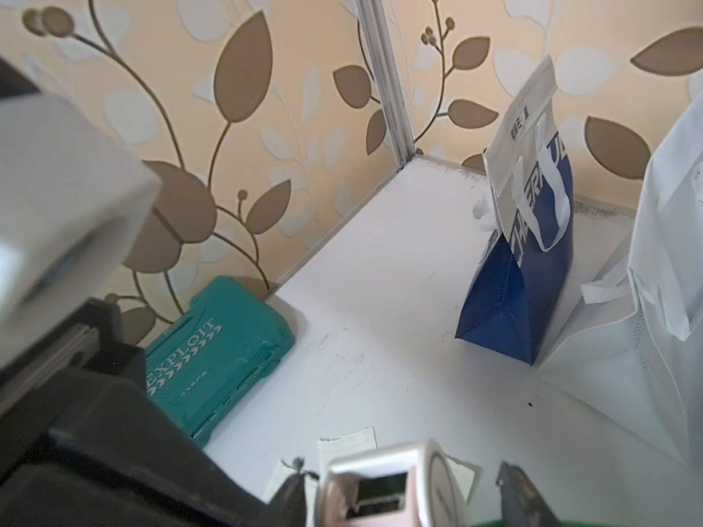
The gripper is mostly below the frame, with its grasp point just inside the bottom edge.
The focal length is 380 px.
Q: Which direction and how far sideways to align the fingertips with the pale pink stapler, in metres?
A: Maybe 0.002 metres left.
